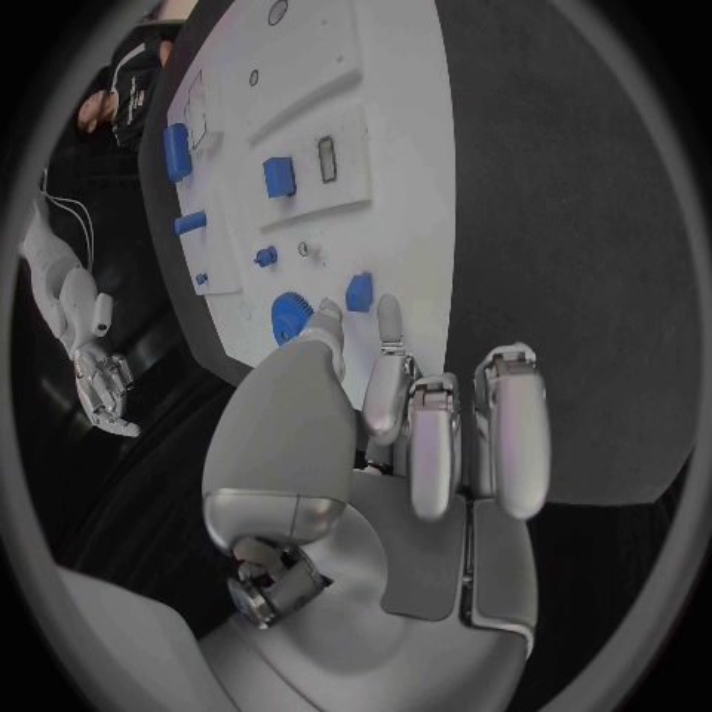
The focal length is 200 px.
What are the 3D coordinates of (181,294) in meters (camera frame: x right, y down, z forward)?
(-0.388, -0.111, 0.337)

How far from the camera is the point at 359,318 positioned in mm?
162

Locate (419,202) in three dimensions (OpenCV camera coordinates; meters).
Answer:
(0.034, -0.071, 0.101)

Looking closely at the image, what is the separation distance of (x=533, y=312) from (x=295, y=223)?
0.18m

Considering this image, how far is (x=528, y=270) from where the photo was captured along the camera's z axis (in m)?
0.09

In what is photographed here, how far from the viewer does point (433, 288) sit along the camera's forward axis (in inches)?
4.83

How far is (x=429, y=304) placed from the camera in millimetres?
129

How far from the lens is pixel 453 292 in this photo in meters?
0.12

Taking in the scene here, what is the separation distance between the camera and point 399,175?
3.86 inches

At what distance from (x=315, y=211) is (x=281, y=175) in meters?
0.03

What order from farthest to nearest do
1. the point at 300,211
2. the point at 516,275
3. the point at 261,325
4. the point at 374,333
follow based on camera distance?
the point at 261,325 > the point at 374,333 > the point at 300,211 > the point at 516,275

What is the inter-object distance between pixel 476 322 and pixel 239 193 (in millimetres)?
224

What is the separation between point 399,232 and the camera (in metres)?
0.12

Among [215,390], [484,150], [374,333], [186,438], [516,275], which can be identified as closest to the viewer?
[484,150]

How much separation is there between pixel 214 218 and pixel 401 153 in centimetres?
20.5

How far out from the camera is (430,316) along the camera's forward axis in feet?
0.43

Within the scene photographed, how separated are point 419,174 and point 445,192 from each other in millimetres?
17

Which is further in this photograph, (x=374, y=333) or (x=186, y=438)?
(x=186, y=438)

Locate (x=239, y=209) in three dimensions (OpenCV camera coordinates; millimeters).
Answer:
(-119, -118, 162)

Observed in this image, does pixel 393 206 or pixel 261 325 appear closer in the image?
pixel 393 206

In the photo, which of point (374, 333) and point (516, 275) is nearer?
point (516, 275)

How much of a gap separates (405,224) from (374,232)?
0.02 metres

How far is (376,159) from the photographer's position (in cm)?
9.9
